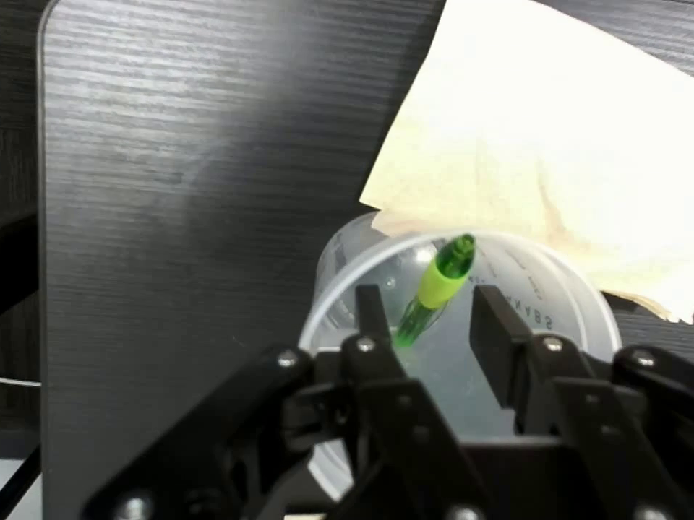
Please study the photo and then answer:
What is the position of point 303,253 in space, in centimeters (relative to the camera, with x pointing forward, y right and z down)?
(24.5, -2.0, -0.3)

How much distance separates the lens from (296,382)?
0.112 m

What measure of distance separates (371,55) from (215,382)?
0.167 metres

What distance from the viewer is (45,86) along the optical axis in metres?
0.216

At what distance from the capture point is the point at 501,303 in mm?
153

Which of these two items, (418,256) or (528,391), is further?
(418,256)

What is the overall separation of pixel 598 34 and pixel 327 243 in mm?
148

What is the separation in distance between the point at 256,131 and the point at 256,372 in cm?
14.2

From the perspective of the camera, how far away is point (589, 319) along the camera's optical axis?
158mm

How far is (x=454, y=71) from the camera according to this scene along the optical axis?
22.9cm

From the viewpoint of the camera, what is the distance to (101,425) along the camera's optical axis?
0.254m

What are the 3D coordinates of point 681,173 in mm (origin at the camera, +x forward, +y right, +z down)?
(251, 154, -40)

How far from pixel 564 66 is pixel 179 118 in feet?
0.550

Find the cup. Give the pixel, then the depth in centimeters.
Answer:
(528,282), 18.0 centimeters

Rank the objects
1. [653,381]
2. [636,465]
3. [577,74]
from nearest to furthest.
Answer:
[636,465], [653,381], [577,74]

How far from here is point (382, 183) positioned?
0.239 meters

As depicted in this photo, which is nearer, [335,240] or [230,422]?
[230,422]

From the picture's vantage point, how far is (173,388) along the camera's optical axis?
0.254 m
